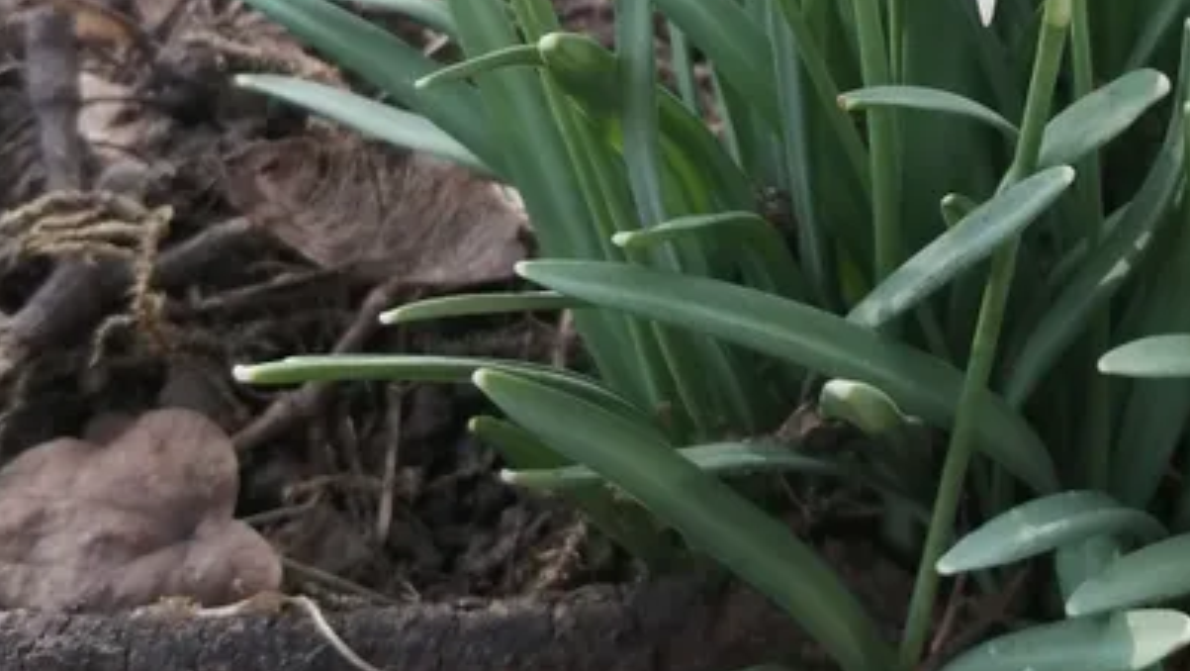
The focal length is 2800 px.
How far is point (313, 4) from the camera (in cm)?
30.4
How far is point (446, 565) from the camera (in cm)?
31.8
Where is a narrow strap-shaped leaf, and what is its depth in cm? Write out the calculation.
Position in the image: (799, 342)
Edge pixels: (532, 259), (1049, 455)
Apparent size = √((1049 − 532)² + (455 − 259)²) = 553 px
Real size ≈ 5.3 cm
Depth = focal length × real size ÷ apparent size = 2800 × 5.3 ÷ 553 = 26.8 cm
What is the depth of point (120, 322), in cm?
32.3
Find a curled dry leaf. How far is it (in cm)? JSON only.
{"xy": [117, 524], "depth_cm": 30.7}
